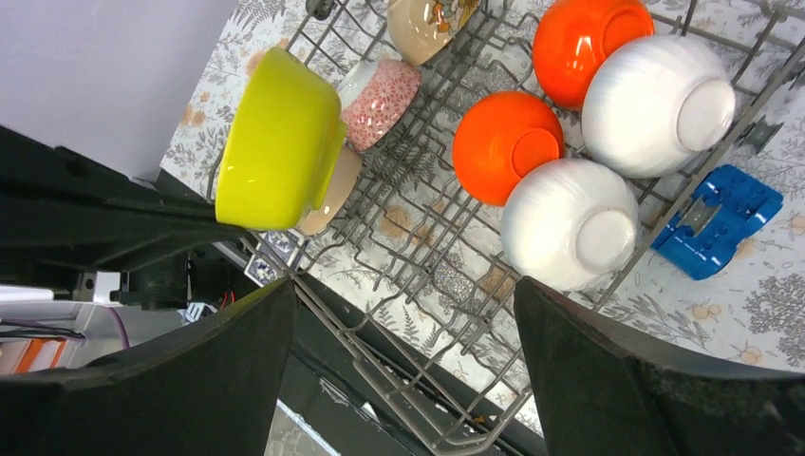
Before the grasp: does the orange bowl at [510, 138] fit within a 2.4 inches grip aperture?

No

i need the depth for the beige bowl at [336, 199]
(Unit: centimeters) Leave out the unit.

44.1

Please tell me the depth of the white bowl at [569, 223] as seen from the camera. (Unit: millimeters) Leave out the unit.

313

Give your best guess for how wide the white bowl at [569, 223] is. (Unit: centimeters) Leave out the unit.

10.3

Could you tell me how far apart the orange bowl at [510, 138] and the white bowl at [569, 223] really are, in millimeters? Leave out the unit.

92

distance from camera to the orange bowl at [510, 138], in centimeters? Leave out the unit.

35.3

